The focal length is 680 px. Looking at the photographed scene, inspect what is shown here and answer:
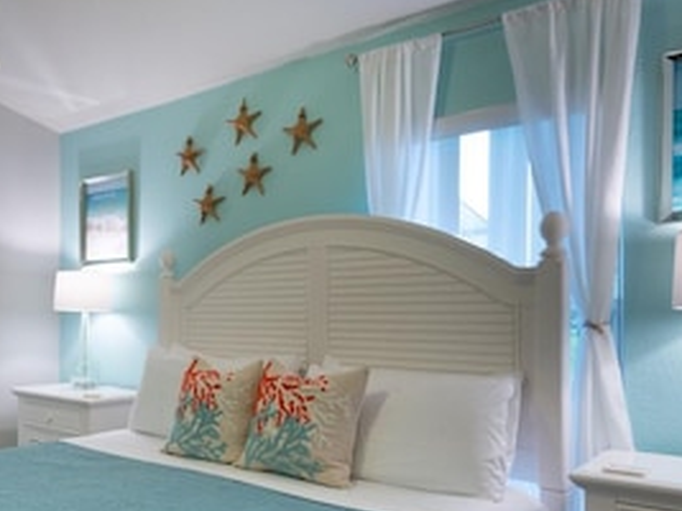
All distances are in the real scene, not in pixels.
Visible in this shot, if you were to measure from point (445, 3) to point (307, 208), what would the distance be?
99 centimetres

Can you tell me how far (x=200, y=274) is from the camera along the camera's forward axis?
3.37 metres

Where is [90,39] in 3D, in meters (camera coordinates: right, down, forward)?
(-1.24, -1.06, 3.29)

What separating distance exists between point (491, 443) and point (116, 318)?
2.53 metres

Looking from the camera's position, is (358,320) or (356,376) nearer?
(356,376)

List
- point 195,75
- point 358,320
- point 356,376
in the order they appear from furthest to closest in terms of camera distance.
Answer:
point 195,75 → point 358,320 → point 356,376

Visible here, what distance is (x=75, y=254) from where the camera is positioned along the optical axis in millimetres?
4244

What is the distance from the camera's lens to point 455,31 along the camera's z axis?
9.76 feet

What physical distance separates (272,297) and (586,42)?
148cm

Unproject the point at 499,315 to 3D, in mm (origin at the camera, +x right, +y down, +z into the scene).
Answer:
(521, 226, 2599)

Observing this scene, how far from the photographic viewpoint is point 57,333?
14.0ft

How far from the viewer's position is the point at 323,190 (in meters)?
3.29

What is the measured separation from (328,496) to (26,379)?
9.18 ft

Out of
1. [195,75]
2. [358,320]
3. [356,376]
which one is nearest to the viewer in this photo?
[356,376]

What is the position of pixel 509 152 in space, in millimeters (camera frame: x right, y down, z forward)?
(598, -377, 2911)

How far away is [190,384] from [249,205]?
1.21 meters

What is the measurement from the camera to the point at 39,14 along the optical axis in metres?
3.10

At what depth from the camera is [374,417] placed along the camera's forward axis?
96.7 inches

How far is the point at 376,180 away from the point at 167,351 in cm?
126

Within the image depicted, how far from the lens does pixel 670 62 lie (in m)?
2.60

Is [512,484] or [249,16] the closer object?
[512,484]

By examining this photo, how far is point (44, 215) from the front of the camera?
4242 millimetres
